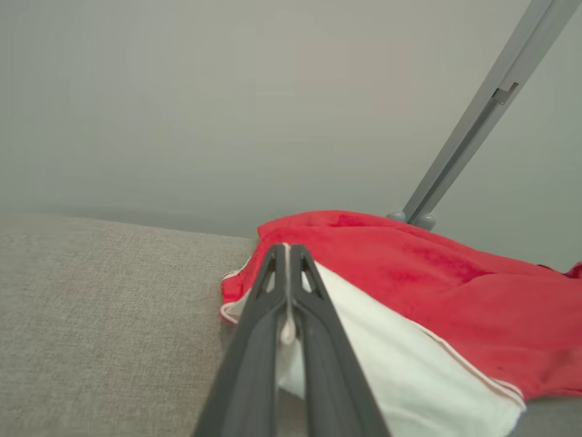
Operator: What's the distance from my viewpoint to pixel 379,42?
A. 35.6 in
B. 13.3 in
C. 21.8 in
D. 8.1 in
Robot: B. 13.3 in
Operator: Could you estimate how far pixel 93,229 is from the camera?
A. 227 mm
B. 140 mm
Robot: A. 227 mm
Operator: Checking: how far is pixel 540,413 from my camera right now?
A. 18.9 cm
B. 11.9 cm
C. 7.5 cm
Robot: A. 18.9 cm
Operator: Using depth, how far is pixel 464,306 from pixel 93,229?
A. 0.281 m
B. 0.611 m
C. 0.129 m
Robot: A. 0.281 m
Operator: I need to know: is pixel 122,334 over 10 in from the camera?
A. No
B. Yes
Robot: A. No
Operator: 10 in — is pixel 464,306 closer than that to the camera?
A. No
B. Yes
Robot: B. Yes
